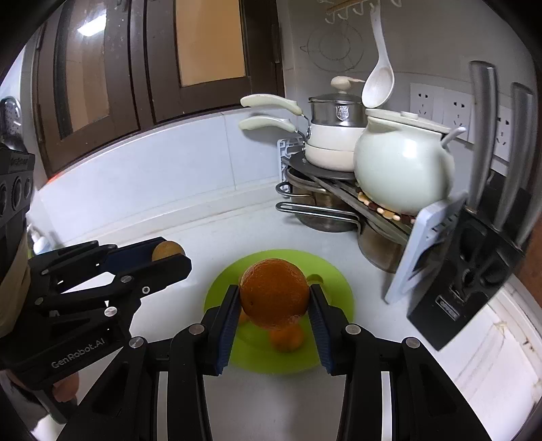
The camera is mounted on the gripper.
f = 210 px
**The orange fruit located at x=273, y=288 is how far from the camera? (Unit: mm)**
98 mm.

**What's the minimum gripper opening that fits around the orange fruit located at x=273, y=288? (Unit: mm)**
36 mm.

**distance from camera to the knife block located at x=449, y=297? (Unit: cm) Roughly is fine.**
18 cm.

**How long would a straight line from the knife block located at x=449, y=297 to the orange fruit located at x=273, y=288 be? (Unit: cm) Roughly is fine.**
24 cm.

